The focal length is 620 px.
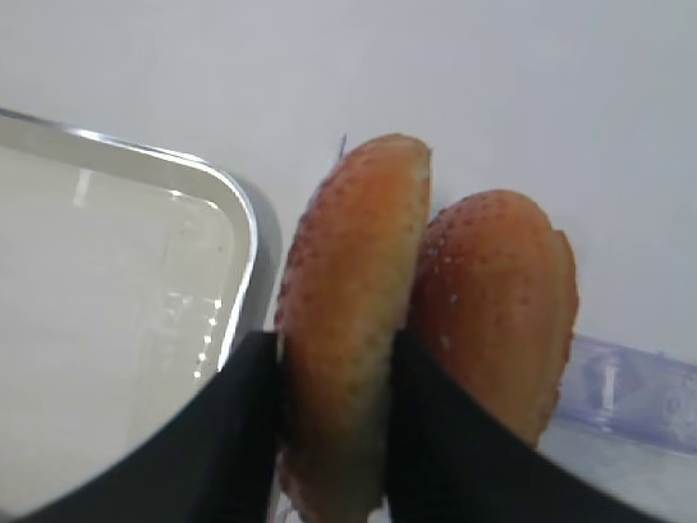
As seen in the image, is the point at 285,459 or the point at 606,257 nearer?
the point at 285,459

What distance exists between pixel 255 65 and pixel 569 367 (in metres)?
0.172

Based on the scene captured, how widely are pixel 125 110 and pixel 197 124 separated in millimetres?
28

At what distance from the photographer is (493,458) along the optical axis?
0.076 meters

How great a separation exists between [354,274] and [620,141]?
0.191 m

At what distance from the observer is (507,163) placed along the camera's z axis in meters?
0.252

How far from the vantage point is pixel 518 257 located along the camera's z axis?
16.0 centimetres

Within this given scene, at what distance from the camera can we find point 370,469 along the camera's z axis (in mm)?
110

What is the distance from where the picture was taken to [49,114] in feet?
0.792

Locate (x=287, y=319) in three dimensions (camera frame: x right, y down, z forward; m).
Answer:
(-0.011, 0.011, 0.116)

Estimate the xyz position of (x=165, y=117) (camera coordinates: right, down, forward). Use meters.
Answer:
(-0.073, -0.057, 0.245)

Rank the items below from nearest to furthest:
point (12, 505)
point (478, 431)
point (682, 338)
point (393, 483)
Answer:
point (478, 431)
point (393, 483)
point (12, 505)
point (682, 338)

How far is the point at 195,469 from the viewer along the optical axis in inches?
2.85

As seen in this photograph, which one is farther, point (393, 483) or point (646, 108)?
point (646, 108)

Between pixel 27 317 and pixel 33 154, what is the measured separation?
6.3cm

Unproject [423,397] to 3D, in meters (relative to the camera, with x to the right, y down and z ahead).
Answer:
(0.011, 0.020, 0.092)

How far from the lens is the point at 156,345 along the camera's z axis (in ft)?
0.786

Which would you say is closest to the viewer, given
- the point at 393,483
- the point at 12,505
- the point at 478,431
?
the point at 478,431

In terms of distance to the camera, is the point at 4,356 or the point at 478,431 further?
the point at 4,356

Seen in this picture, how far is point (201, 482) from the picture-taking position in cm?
6.9

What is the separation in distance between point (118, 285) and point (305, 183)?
83 millimetres

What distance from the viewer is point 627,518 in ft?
0.205

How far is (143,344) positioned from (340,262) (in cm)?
15.4
